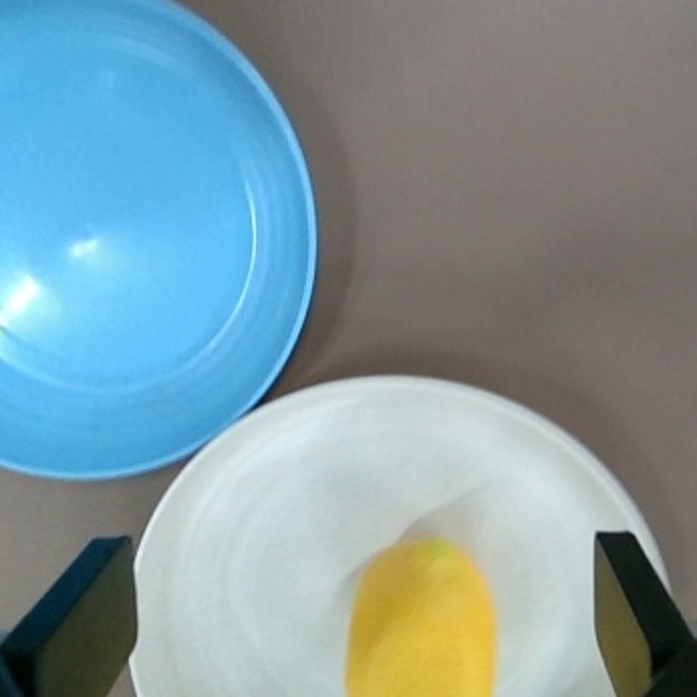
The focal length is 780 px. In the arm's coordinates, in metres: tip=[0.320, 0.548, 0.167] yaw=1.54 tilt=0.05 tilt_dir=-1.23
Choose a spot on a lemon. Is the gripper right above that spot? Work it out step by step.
Lemon: at (422, 631)
Where the gripper would land: (404, 351)
Error right in the picture: about 0.009 m
Error up in the picture: about -0.087 m
Picture right, in the arm's axes = (cos(yaw), sin(yaw)) = (cos(1.54), sin(1.54)) = (0.031, 1.000)
Picture up, in the arm's axes = (-sin(yaw), cos(yaw)) = (-1.000, 0.031)
Move = error right * picture right + error up * picture up = 0.009 * (0.031, 1.000) + (-0.087) * (-1.000, 0.031) = (0.087, 0.006) m
Goal = tip + move = (0.320, 0.548) + (0.087, 0.006) = (0.407, 0.554) m
Distance to move = sqrt(0.087^2 + 0.006^2) = 0.087 m
Lined up (within 0.02 m)? 0.087 >= 0.02, so no
